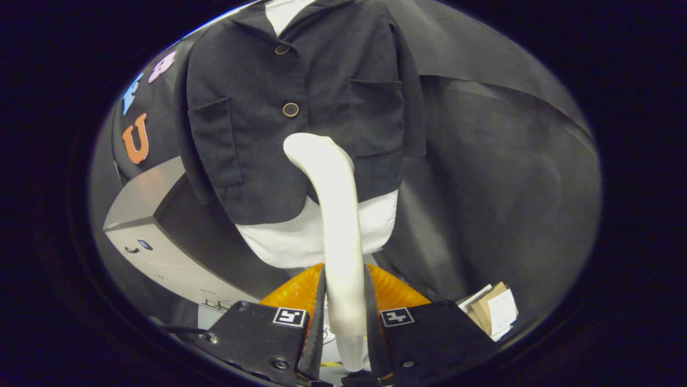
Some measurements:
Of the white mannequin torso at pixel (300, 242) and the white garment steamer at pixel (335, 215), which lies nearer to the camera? the white garment steamer
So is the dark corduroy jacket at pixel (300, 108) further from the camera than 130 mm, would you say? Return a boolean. true
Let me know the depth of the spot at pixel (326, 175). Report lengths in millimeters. 150 mm
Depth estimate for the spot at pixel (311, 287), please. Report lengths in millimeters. 99 mm
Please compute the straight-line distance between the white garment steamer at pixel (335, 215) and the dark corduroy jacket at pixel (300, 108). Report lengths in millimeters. 179 mm
